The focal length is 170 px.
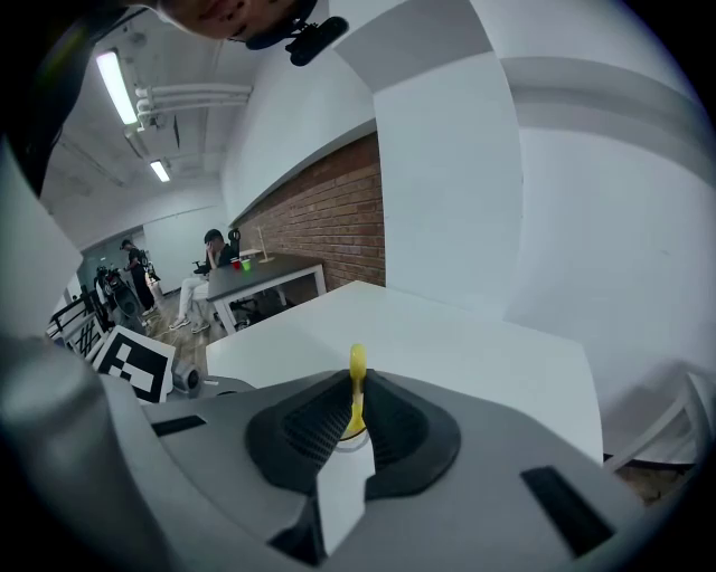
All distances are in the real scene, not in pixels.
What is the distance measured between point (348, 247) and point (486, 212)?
2.566ft

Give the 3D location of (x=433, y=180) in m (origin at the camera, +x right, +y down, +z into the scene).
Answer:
(0.198, -0.289, 0.391)

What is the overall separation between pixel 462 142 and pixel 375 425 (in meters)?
0.544

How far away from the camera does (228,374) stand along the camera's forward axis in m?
0.290

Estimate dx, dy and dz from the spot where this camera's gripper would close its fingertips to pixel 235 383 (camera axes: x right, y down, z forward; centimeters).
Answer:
(-13.4, 5.7, 4.4)

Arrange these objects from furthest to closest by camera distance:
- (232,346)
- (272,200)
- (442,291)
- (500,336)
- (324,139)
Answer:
(272,200) → (324,139) → (442,291) → (232,346) → (500,336)

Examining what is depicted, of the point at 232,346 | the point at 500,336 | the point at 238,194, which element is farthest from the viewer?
the point at 238,194

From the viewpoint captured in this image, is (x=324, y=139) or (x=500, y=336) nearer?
(x=500, y=336)

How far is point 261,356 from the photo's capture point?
13.51 inches

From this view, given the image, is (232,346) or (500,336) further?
(232,346)

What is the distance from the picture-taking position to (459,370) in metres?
0.270

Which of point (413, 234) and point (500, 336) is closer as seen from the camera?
point (500, 336)

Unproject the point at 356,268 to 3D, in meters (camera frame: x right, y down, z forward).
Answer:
(-0.022, -0.113, 1.033)

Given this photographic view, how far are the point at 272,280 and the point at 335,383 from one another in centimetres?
105.7

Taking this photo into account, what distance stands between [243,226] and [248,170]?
1.837 meters

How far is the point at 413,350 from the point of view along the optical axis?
1.101ft

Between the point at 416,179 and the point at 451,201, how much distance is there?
122 mm

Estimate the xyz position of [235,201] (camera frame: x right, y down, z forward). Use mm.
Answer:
(-2188, -1505, 2393)

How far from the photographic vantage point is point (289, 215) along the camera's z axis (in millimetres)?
1428

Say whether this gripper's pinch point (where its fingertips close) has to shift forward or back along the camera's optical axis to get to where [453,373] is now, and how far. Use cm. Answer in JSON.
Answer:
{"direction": "forward", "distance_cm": 15.9}

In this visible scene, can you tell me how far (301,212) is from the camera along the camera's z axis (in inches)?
49.79

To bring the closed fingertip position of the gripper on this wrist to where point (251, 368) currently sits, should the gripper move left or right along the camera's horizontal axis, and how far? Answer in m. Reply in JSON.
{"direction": "left", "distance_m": 0.231}

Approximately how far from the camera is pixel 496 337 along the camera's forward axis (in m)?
0.322

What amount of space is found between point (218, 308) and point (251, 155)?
169.0cm

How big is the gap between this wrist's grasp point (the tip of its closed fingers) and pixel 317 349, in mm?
287

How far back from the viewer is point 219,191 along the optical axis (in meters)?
3.533

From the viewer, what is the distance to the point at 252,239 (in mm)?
2709
